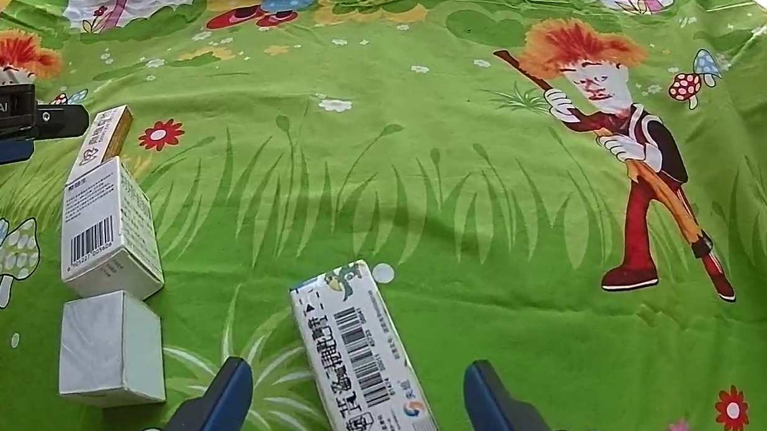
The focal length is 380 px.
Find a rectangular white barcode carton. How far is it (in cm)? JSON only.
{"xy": [363, 367], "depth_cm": 12.8}
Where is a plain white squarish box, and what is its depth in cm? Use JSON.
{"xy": [108, 351], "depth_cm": 12.5}
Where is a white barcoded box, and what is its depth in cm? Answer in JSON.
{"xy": [108, 230], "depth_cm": 14.5}
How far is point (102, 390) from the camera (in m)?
0.118
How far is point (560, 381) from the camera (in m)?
0.144
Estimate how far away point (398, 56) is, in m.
0.260
